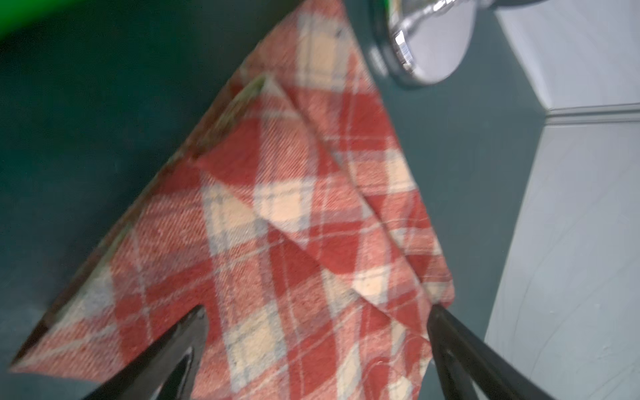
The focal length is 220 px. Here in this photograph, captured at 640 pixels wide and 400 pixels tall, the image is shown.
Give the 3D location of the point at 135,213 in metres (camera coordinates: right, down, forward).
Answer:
(-0.108, 0.010, 0.132)

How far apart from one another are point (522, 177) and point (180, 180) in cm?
65.2

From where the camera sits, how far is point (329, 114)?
6.96 inches

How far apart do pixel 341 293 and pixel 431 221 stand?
178mm

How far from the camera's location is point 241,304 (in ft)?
0.569

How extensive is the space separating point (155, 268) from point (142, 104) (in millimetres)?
91

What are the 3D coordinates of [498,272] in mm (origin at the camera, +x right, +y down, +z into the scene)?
(423, 170, 523)

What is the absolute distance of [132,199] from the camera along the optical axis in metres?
0.132

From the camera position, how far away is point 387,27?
20.0 centimetres

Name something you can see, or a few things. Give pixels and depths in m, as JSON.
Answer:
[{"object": "cloth", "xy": [277, 207], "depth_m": 0.160}]

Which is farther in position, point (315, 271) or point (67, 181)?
point (315, 271)

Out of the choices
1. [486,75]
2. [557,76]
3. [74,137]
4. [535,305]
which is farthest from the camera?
[535,305]

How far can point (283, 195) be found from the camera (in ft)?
0.522

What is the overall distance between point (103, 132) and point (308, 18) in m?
0.141

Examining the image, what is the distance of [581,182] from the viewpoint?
1.634 feet

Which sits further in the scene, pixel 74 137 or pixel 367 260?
pixel 367 260

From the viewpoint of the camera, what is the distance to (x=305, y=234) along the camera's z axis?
7.05 inches

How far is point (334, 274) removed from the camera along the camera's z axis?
8.47 inches
